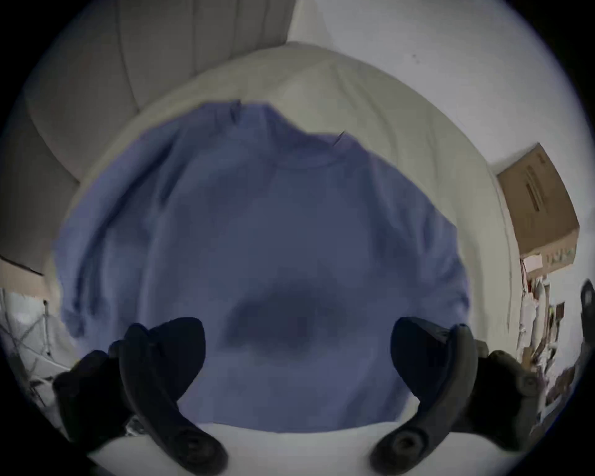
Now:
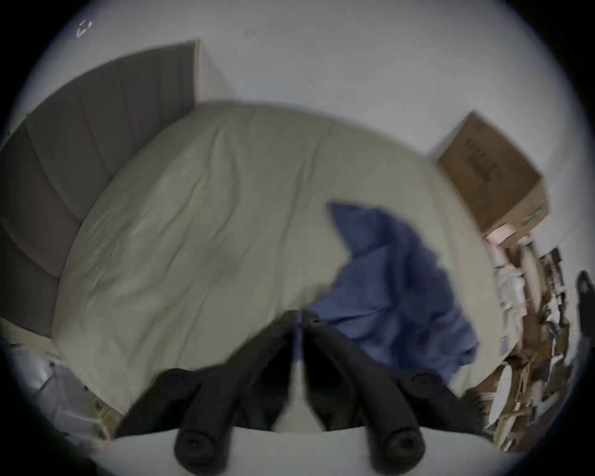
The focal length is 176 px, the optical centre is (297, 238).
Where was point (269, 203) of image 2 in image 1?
[423, 152]
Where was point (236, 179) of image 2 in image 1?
[386, 114]
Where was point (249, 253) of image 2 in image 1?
[426, 191]
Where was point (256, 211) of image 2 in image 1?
[417, 154]
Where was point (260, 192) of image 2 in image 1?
[413, 138]
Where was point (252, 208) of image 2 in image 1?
[413, 149]
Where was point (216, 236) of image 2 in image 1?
[393, 160]
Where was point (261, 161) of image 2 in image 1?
[398, 109]
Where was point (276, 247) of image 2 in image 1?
[441, 196]
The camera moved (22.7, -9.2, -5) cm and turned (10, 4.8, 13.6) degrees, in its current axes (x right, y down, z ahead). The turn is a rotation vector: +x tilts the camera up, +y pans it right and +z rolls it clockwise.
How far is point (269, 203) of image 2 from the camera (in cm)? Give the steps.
In image 1: (423, 152)
Lens distortion: too large to triangulate
Depth by eye: about 34.1 cm
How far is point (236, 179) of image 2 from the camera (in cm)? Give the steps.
In image 1: (386, 114)
Lens distortion: too large to triangulate
Depth by eye: about 36.1 cm
